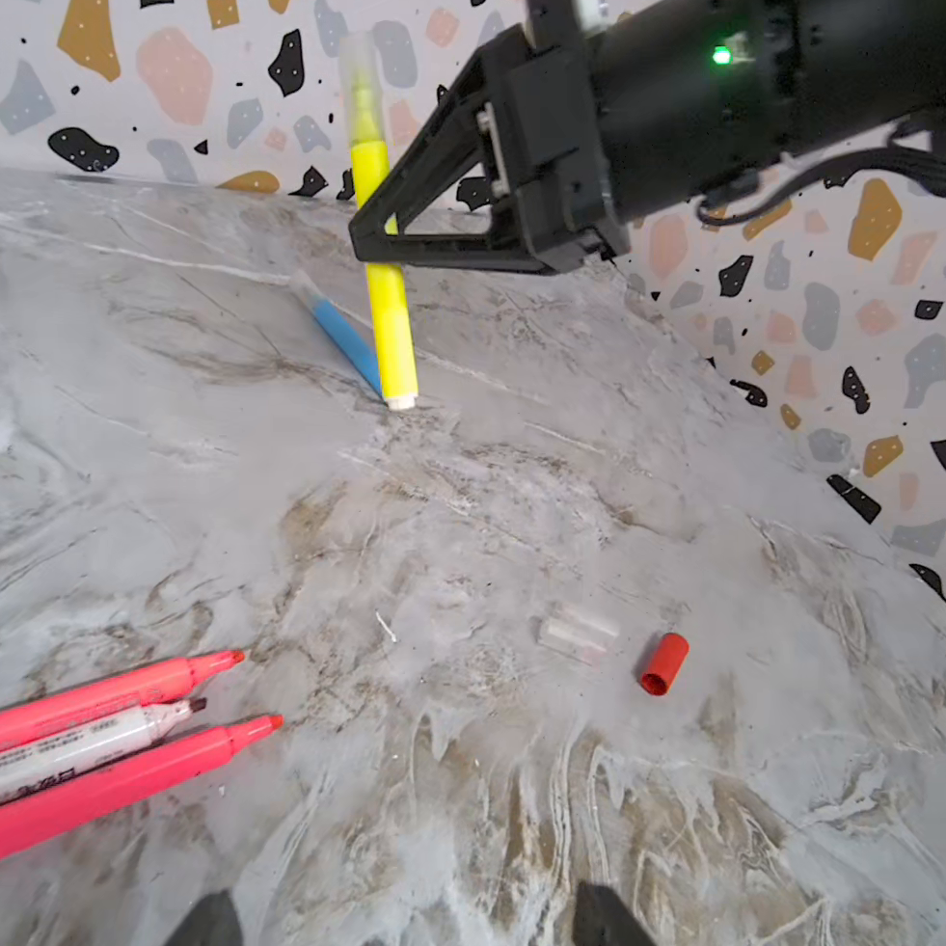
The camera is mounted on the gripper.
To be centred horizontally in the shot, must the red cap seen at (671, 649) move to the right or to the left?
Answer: left
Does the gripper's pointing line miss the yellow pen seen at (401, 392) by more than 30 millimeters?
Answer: no
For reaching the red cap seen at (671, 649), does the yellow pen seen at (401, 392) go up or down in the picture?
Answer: down
